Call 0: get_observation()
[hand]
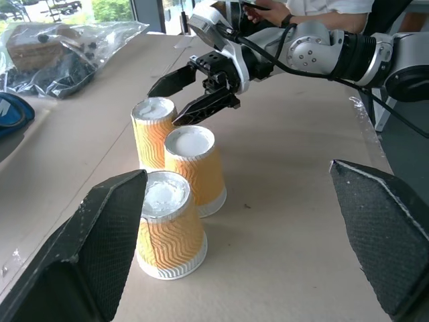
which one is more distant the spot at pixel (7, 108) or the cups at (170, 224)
Farther: the spot at pixel (7, 108)
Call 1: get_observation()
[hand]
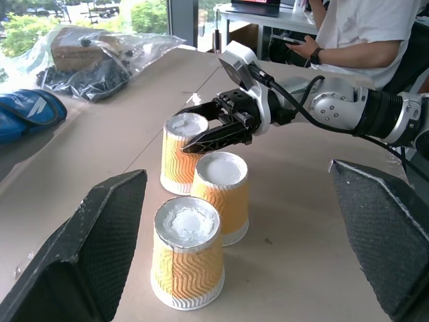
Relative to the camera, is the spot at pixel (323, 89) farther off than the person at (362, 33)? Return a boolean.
False
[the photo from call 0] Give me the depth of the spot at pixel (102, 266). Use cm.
I'd estimate 6.5 cm.
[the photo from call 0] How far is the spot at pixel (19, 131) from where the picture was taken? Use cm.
Somewhere near 43.7 cm.
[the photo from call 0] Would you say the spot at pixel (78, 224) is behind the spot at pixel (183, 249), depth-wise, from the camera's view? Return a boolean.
False
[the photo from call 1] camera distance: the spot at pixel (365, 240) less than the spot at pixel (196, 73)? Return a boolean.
True
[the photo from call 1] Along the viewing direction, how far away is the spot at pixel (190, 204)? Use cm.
I'd say 22.2 cm.
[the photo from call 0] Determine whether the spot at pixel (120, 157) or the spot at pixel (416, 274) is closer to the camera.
The spot at pixel (416, 274).
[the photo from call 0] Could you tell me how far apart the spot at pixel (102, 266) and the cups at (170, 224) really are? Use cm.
approx 14.2 cm
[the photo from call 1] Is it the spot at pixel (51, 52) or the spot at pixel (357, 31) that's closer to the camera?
Should be the spot at pixel (51, 52).
